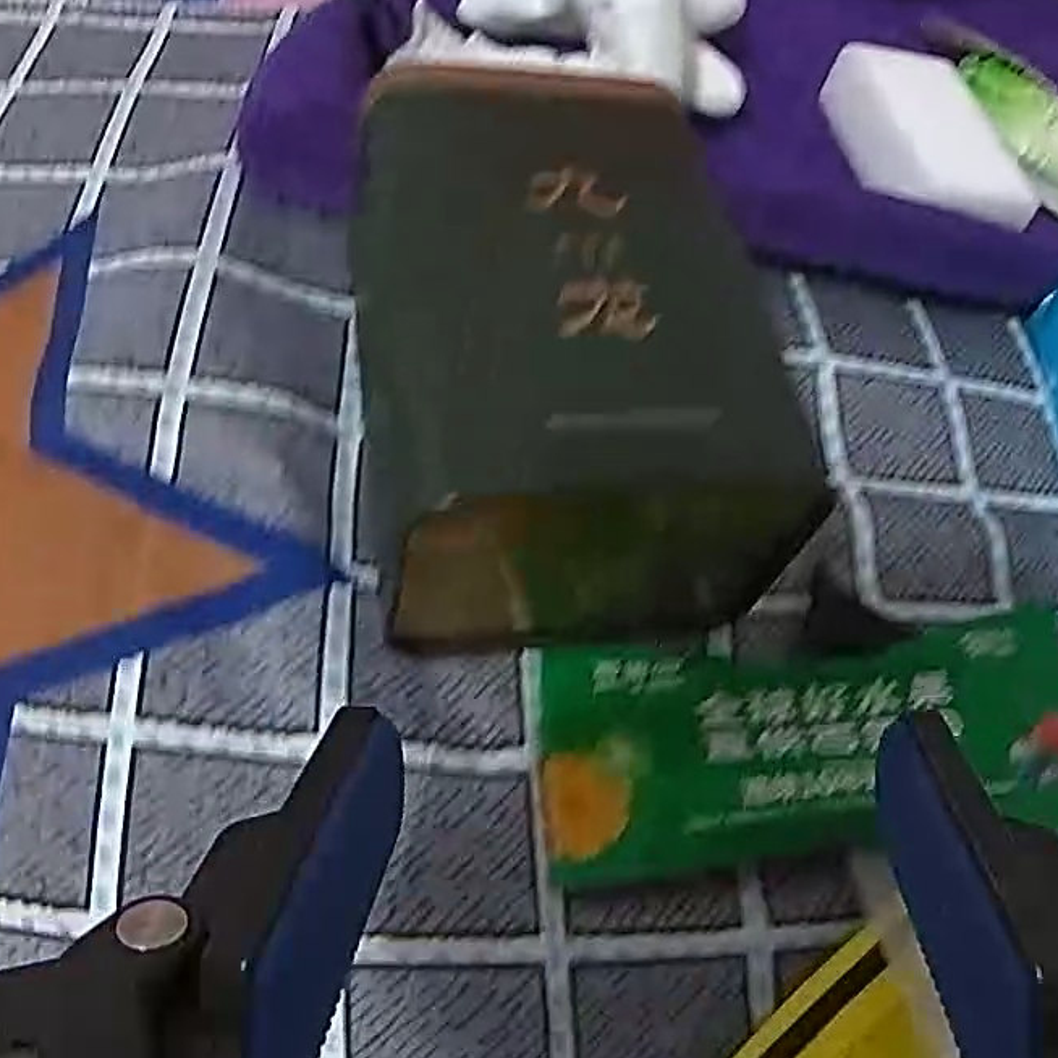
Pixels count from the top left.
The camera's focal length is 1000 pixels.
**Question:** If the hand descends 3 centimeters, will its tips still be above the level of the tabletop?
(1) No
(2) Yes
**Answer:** 2

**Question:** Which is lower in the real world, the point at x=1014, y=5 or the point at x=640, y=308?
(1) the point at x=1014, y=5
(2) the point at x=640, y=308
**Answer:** 1

